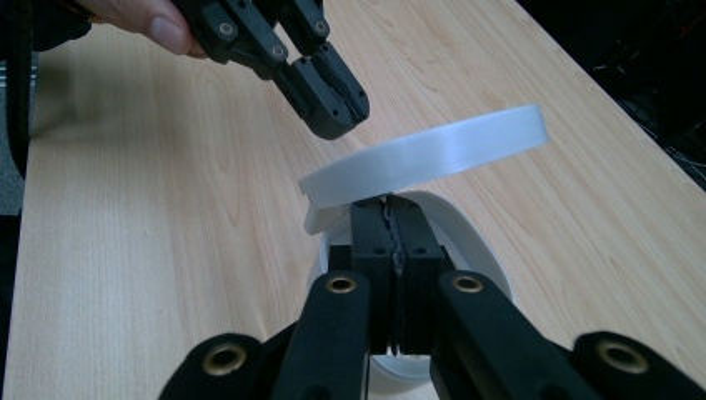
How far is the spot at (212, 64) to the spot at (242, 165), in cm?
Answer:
12.4 cm
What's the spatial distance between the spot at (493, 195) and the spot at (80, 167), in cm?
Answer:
32.9 cm
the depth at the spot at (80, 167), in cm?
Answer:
25.7 cm
